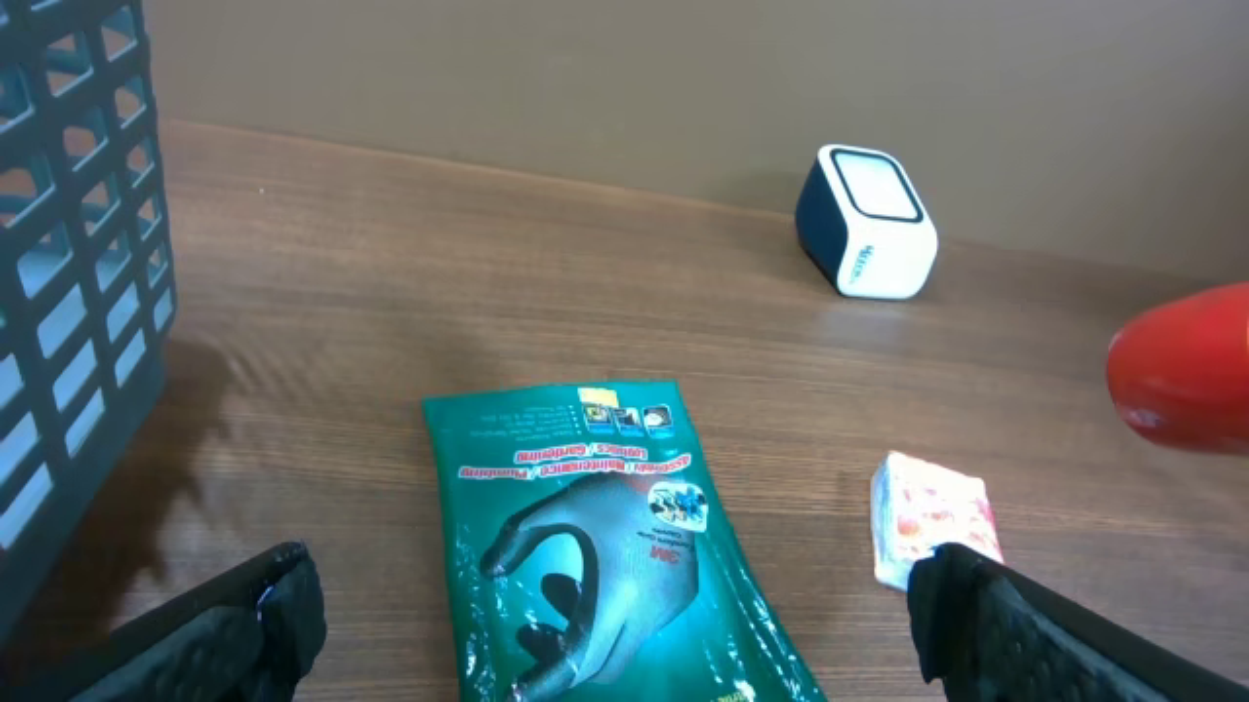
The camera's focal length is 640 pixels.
Is the glove packet at (609,607)'s pixel column index in the image higher than the white barcode scanner's? Answer: No
With the photo rotated by one half turn, is the glove packet at (609,607) to the left or right of the white barcode scanner? Answer: Right
If the lens is focused on the glove packet at (609,607), should I tell the photographer to turn the focus nearer or farther to sharpen the white barcode scanner? Answer: Farther
Suppose a depth-based mist overlay is applied to the picture. Which of the white barcode scanner or the glove packet at (609,607) would be hidden less by the mist? Answer: The glove packet
Reading the photo row by row from the top, which of the white barcode scanner or the glove packet at (609,607) would you reach first? Answer: The white barcode scanner
